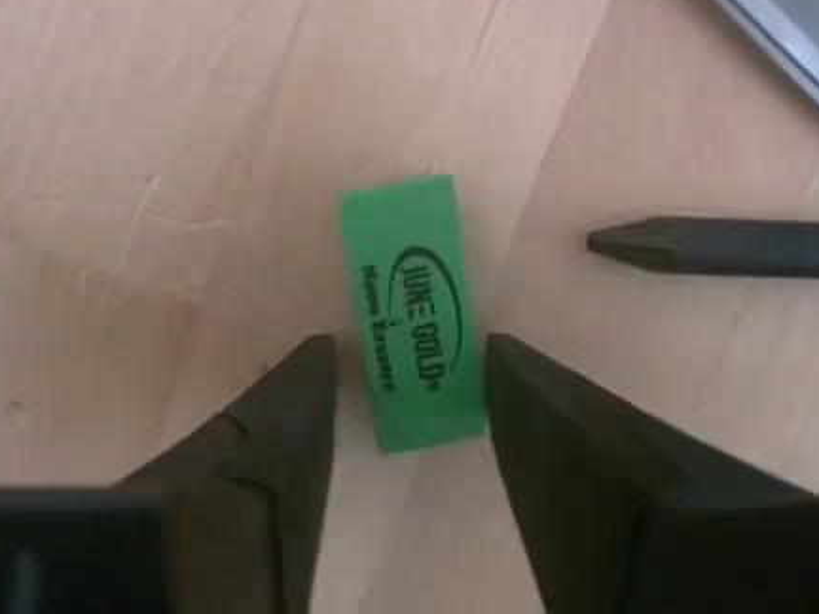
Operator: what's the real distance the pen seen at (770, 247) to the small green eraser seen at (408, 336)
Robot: 2.5 in.
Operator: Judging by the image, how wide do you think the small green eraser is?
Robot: 0.7 in.
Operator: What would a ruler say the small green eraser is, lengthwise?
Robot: 1.7 in.
